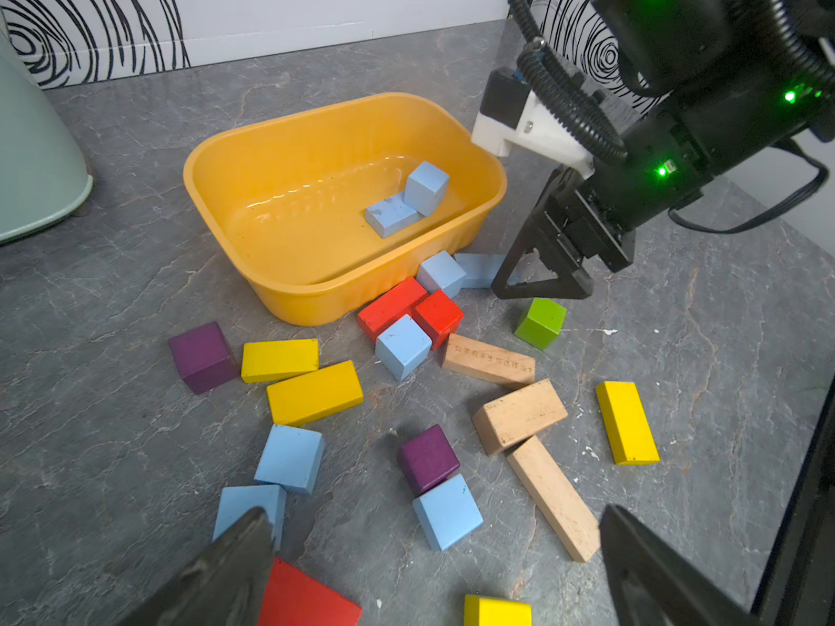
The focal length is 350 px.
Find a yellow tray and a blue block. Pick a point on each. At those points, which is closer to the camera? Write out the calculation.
Yellow tray: at (285, 180), depth ≈ 33.3 cm
Blue block: at (446, 508), depth ≈ 21.1 cm
Depths: 21.1 < 33.3
Answer: blue block
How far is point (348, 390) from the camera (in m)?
0.25
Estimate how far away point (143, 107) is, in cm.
36.6
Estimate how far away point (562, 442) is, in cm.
27.8
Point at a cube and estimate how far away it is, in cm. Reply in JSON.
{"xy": [201, 351], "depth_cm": 22.7}
